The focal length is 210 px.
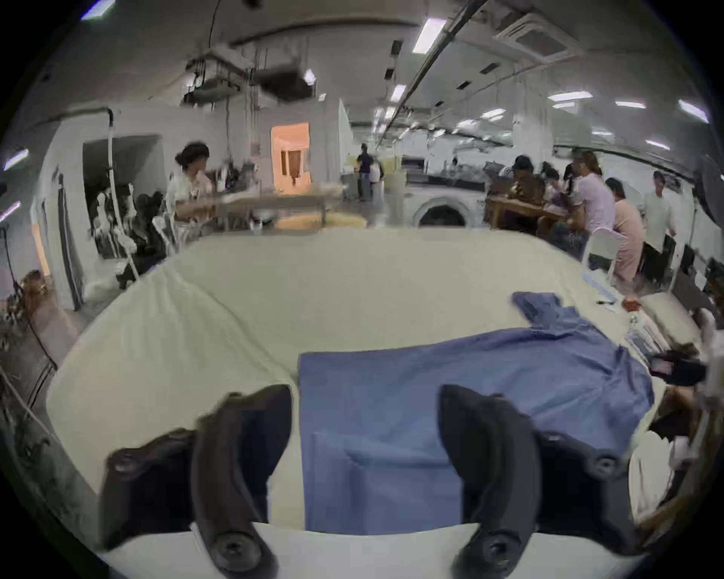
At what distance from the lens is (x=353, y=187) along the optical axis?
219.55 inches

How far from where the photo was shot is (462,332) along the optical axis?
0.353 meters

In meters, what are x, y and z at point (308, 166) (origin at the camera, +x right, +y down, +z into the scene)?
(-1.481, -3.409, 5.181)

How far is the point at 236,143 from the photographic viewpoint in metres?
4.046

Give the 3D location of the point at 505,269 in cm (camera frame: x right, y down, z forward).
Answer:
(45.6, -6.8, 58.9)

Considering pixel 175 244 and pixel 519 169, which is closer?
pixel 175 244

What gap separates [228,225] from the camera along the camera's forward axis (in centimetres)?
132.6

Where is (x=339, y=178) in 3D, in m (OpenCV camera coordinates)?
(-0.621, -3.111, 5.413)

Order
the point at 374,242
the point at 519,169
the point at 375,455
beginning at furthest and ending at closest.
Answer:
1. the point at 519,169
2. the point at 374,242
3. the point at 375,455

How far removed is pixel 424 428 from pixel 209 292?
54.0 cm

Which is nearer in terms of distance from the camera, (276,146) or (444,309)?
(444,309)

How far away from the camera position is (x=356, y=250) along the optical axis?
0.697m

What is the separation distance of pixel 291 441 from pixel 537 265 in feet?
2.927

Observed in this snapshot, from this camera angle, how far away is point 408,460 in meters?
0.177

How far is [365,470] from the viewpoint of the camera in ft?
0.558

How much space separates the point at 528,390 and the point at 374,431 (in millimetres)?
231

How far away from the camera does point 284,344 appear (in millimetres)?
326

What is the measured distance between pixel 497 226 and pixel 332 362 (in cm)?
155.7

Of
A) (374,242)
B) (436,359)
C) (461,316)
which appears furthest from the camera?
(374,242)

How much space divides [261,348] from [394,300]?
27.0 centimetres

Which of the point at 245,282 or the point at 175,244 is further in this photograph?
the point at 175,244

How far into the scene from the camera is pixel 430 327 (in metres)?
0.367

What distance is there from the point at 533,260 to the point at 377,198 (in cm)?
543.0
